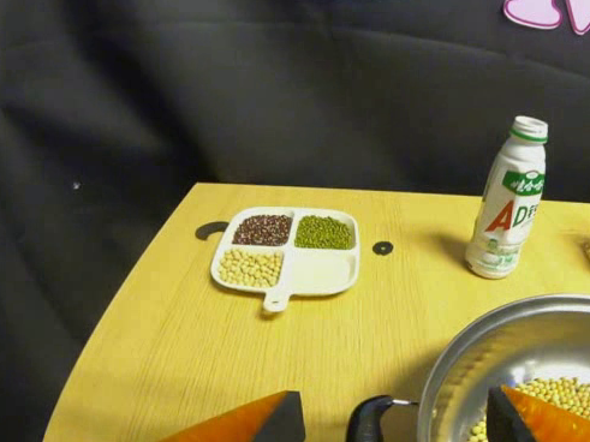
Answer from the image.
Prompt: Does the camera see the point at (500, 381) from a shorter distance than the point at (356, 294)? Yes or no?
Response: Yes

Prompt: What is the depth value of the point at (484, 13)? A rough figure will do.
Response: Approximately 19 in

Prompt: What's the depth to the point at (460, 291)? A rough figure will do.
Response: Approximately 15 in

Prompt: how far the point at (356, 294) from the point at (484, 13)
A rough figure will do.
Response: Approximately 21 in

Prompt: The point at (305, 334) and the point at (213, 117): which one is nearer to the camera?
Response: The point at (305, 334)

